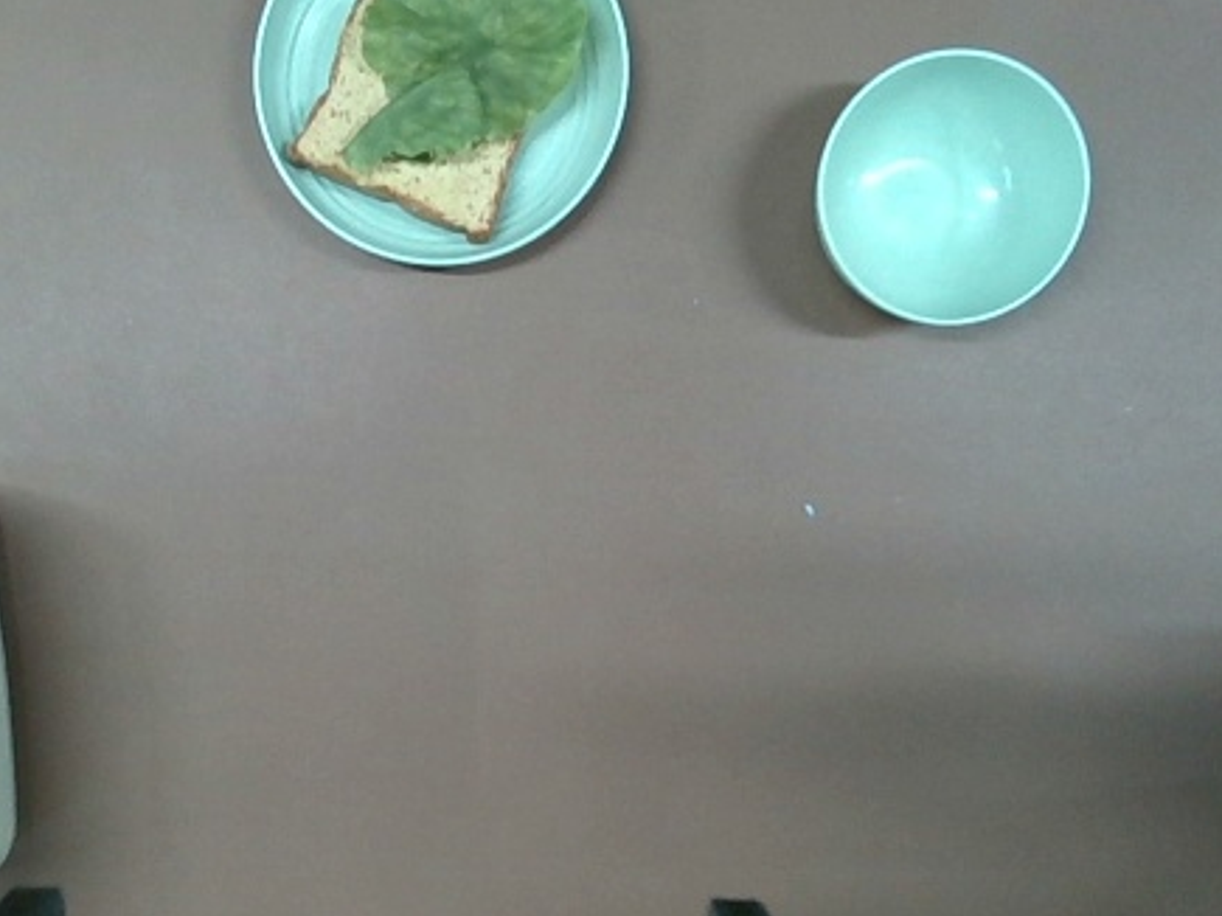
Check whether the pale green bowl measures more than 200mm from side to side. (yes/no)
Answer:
No.
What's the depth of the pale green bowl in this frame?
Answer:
Around 577mm.
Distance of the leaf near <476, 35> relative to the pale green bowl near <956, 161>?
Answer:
Around 264mm.
